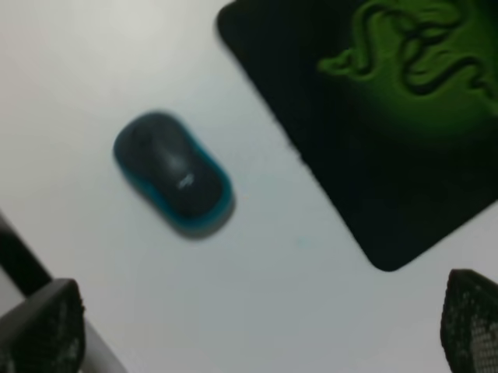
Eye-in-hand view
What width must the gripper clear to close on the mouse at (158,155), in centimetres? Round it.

Approximately 5 cm.

